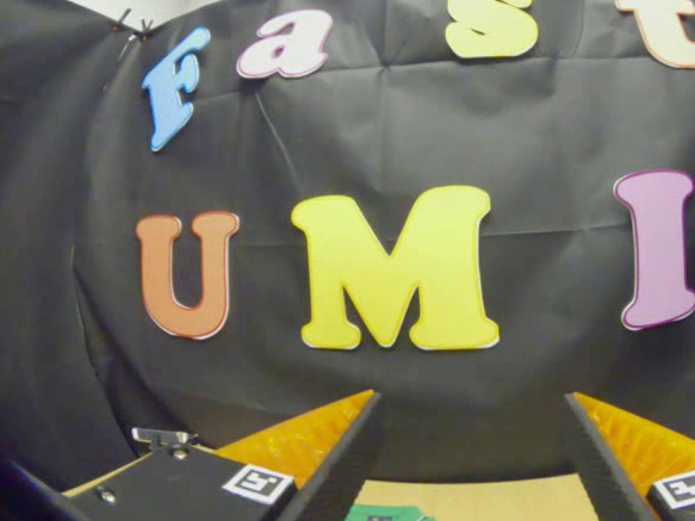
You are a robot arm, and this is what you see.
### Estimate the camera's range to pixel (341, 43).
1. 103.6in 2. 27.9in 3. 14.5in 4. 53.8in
2

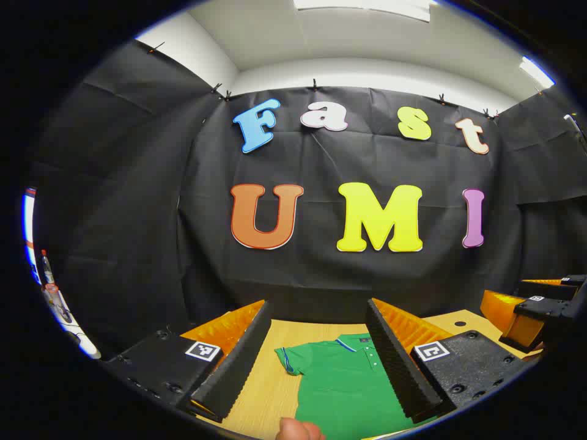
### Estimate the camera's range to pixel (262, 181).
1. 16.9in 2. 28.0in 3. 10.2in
2

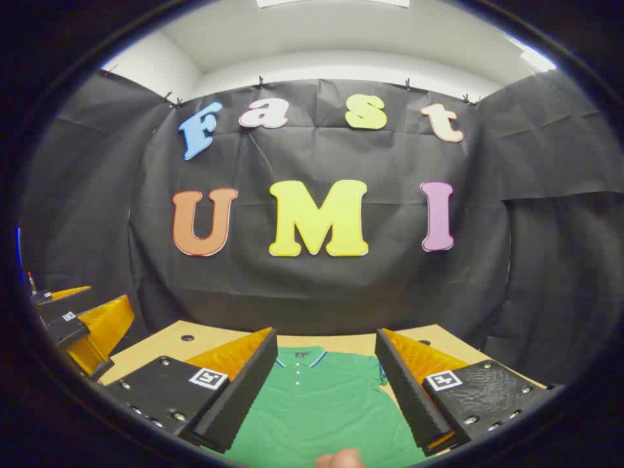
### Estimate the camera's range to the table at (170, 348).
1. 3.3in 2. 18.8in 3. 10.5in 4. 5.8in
2

